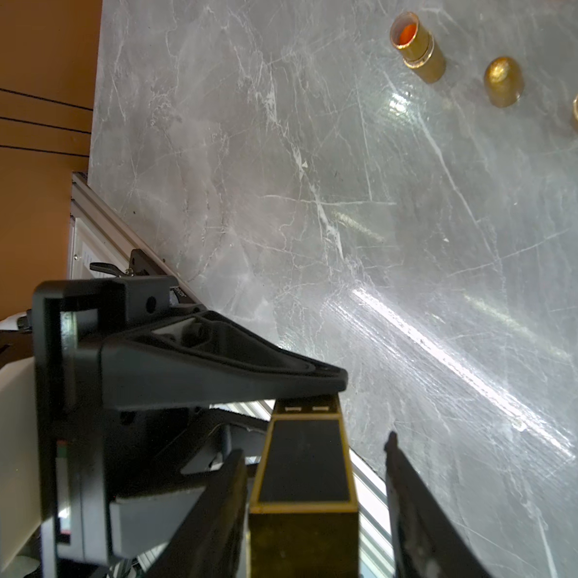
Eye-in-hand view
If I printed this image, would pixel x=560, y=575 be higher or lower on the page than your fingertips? lower
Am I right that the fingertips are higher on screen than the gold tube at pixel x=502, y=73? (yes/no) no
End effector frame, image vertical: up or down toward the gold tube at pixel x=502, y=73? up
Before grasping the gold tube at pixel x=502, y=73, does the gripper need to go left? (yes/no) no
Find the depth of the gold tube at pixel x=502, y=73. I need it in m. 0.174 meters
